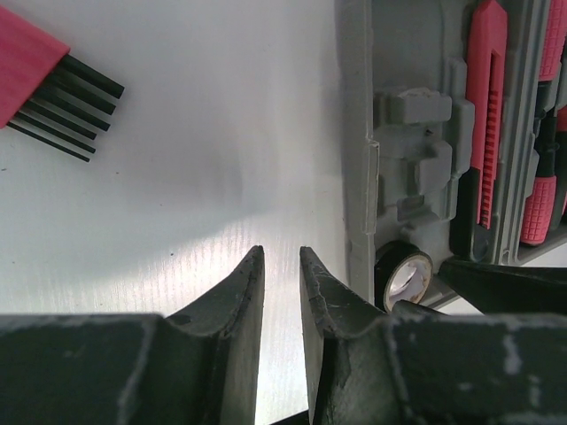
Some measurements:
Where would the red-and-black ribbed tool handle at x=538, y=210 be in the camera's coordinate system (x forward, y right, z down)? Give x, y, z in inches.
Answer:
(10.0, 7.4, -0.1)
